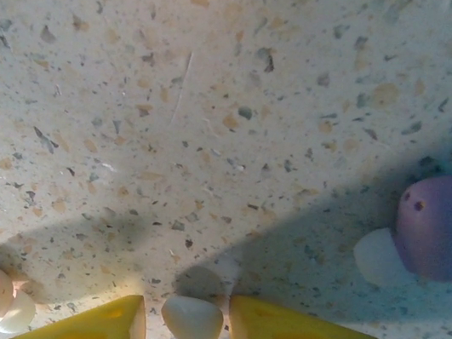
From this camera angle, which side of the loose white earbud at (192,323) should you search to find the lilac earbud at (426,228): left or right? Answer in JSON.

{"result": "right"}

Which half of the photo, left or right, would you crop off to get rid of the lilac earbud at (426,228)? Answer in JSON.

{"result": "right"}

